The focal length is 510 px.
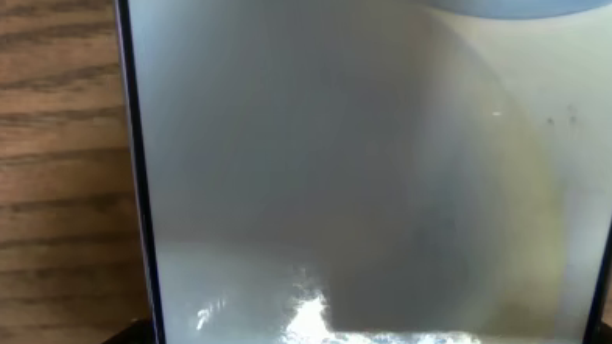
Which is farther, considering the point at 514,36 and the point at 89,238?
the point at 89,238

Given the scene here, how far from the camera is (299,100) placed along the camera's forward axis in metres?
0.070

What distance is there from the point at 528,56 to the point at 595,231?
2.9 centimetres

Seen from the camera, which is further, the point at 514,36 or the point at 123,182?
the point at 123,182

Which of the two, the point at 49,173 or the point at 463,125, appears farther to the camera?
the point at 49,173

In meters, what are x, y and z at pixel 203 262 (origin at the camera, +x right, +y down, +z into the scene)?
(-0.016, 0.014, 0.081)

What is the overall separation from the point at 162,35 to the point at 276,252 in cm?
3.5

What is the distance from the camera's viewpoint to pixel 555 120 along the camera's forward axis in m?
0.068

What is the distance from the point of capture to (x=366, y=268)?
78 mm

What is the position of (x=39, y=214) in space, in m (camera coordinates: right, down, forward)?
(-0.046, 0.007, 0.092)

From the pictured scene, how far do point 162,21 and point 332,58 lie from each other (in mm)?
23

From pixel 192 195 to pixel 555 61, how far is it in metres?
0.055

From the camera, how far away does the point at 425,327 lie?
0.266 ft

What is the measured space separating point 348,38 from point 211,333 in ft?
0.173

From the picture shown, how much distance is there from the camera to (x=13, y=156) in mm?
89

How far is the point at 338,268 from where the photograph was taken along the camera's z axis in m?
0.079

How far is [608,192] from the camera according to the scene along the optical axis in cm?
7.0

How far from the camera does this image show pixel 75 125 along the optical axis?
8.6cm

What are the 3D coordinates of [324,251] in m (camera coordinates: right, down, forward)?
(0.003, 0.012, 0.078)

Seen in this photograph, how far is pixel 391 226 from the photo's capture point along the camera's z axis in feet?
0.248
